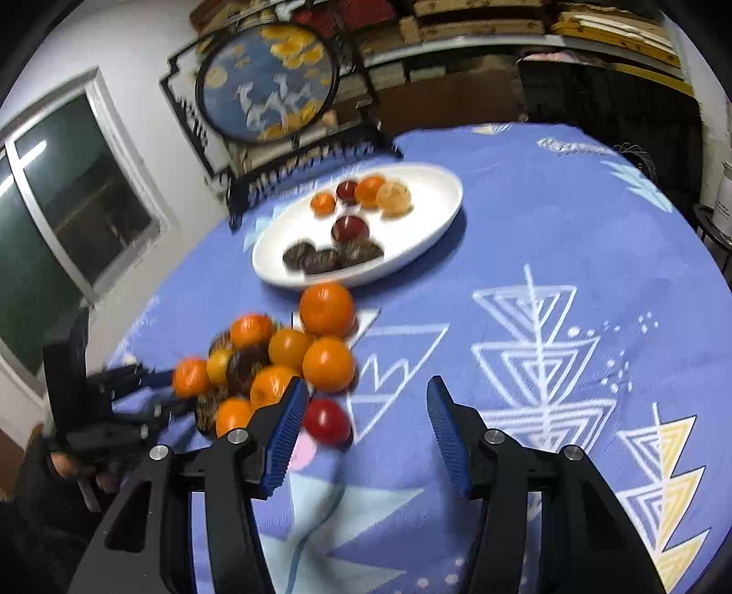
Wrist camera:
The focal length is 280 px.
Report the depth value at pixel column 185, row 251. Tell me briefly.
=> That's 1.244 meters.
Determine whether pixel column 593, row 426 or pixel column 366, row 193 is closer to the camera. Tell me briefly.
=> Pixel column 593, row 426 is nearer.
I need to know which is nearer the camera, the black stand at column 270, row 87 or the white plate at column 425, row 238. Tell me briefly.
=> The white plate is closer to the camera.
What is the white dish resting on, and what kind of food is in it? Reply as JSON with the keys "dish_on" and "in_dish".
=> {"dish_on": "blue tablecloth", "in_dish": "fruit"}
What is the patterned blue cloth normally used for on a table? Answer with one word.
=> Covering
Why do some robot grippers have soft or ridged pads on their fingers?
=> The pads add grip so that objects are less likely to slip out.
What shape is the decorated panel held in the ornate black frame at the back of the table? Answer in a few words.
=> Round, like a disc
